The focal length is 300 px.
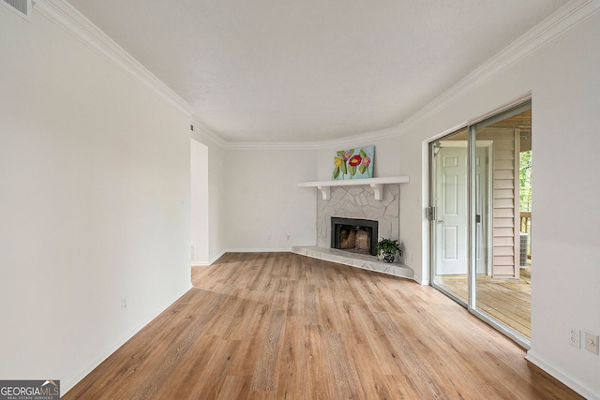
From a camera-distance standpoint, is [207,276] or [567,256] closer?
[567,256]

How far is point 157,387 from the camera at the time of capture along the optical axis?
198 cm

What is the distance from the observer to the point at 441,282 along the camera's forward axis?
4.13 meters

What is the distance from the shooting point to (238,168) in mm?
6719

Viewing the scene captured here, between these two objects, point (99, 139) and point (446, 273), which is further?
point (446, 273)

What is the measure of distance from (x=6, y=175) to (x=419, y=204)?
14.1ft

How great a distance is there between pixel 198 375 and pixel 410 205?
3770 mm

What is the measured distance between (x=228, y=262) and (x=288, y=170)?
2.44 meters

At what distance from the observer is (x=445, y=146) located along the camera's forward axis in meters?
3.91

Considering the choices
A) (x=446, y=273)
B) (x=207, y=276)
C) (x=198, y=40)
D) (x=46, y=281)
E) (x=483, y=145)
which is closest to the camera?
(x=46, y=281)

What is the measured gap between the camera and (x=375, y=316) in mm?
3168

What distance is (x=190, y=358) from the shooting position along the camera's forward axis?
2338 mm

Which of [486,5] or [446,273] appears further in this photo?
[446,273]

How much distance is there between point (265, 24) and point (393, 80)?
1565mm

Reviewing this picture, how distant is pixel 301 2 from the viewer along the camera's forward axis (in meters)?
1.81

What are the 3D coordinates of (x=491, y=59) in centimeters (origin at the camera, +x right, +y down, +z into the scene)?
(166, -121, 258)

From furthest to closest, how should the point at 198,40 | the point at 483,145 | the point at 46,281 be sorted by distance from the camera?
the point at 483,145 > the point at 198,40 > the point at 46,281

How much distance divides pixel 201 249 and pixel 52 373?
3.66m

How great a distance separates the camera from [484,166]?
3.07m

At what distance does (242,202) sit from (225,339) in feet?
14.1

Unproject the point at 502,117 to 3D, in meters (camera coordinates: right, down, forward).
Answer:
(1.87, -0.76, 2.75)

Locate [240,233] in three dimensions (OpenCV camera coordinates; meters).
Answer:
(-1.35, 0.76, 6.75)

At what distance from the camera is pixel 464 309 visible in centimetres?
336
